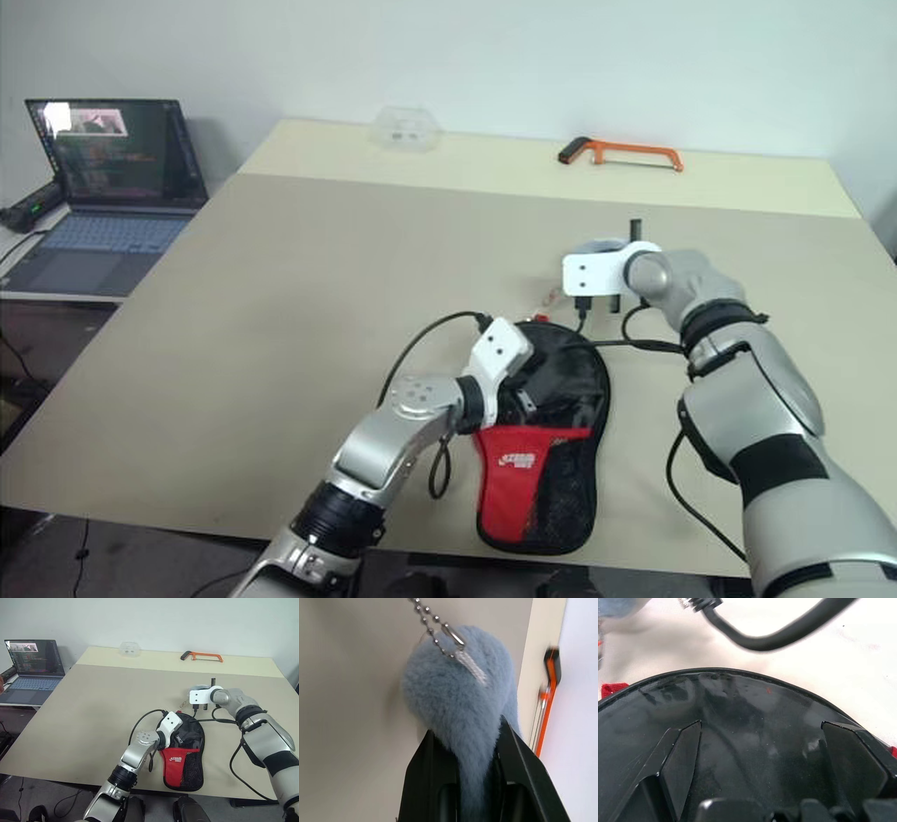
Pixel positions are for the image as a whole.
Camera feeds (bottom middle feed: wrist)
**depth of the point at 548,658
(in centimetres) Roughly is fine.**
43 centimetres

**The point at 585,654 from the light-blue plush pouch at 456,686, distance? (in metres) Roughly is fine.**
0.49 metres

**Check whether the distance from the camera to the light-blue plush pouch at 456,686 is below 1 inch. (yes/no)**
no

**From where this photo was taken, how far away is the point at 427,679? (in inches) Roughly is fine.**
3 inches

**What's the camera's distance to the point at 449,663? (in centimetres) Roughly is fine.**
7 centimetres

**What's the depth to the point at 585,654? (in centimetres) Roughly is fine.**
46 centimetres

